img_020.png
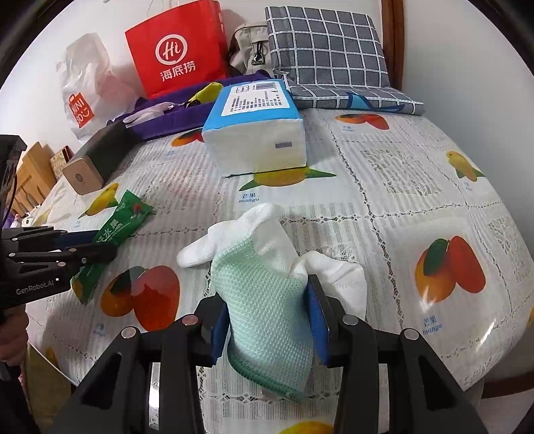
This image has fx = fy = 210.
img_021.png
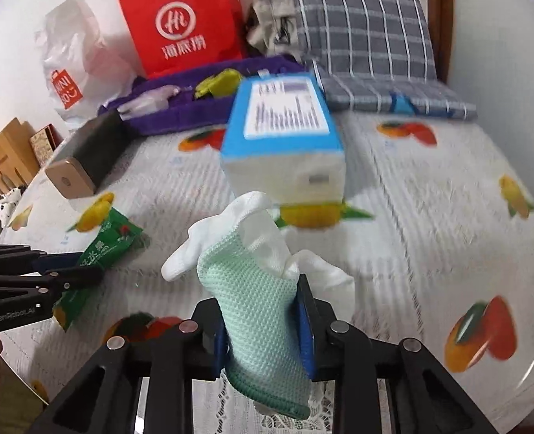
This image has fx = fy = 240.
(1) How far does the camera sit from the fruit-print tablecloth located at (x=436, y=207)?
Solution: 178mm.
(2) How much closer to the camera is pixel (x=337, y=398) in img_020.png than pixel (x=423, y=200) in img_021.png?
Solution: 108mm.
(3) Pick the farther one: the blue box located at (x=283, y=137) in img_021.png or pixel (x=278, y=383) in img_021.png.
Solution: The blue box located at (x=283, y=137) in img_021.png.
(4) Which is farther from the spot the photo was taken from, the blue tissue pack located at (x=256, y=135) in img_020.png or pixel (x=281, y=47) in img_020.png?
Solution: Pixel (x=281, y=47) in img_020.png.
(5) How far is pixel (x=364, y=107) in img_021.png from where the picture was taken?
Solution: 278mm.
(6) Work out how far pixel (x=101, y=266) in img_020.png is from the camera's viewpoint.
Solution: 148mm.
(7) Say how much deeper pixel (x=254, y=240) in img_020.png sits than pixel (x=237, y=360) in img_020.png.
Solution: 34mm.
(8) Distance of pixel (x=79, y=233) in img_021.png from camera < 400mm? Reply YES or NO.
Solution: YES.
